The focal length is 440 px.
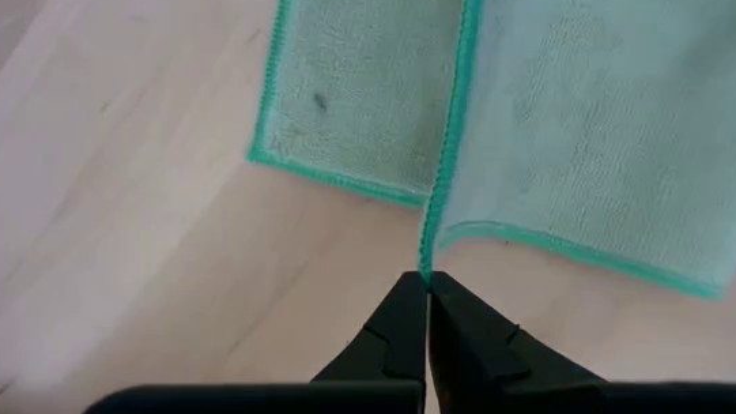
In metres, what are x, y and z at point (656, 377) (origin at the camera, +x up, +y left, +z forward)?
(-0.082, -0.139, 0.204)

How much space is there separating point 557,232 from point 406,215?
6.6 cm

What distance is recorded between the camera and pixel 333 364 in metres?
0.062

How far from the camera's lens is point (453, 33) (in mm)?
173

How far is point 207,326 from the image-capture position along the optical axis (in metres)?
0.195

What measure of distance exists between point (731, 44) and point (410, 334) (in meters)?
0.197

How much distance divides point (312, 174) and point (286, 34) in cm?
5.5

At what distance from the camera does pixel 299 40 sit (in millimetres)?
173

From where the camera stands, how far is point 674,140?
18.3cm

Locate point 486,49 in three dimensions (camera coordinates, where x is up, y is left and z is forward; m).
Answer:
(0.062, -0.047, 0.173)

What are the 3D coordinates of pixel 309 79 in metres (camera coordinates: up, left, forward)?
(0.050, 0.023, 0.175)

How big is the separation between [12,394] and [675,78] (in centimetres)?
32.1

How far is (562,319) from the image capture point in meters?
0.198

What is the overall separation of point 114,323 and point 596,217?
0.216 metres

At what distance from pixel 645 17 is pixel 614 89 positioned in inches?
1.17

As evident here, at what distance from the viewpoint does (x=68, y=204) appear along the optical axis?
184mm

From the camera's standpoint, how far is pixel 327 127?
17.9cm

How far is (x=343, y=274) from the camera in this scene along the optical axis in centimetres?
19.1
